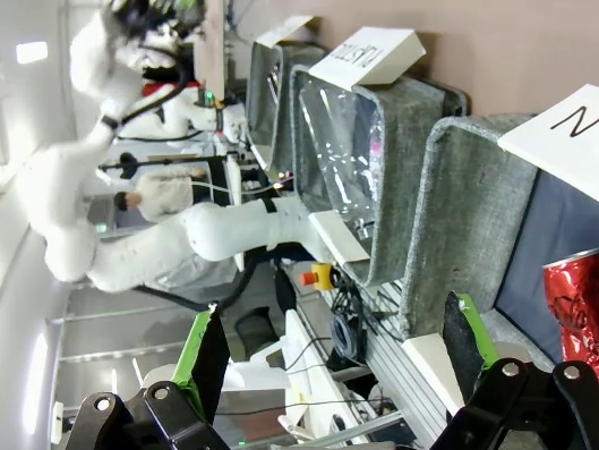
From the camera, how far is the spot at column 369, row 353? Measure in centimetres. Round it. around 101 cm
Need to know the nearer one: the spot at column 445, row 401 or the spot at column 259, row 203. the spot at column 445, row 401
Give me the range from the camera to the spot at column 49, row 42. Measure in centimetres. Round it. around 393 cm
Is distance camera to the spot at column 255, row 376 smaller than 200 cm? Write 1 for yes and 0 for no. 1
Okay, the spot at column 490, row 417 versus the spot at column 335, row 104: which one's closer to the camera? the spot at column 490, row 417
